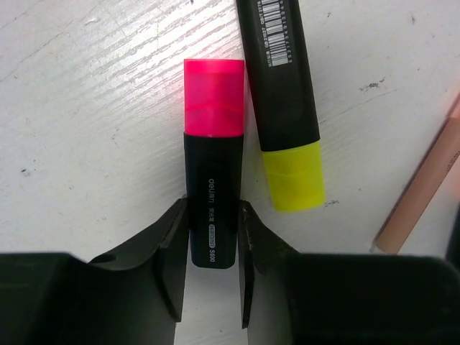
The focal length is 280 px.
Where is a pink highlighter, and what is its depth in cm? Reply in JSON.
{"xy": [214, 82], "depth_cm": 11.6}
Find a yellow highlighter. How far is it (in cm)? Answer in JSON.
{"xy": [270, 23], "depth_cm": 11.2}
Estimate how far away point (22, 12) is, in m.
0.12
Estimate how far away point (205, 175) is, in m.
0.13
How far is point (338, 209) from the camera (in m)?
0.15
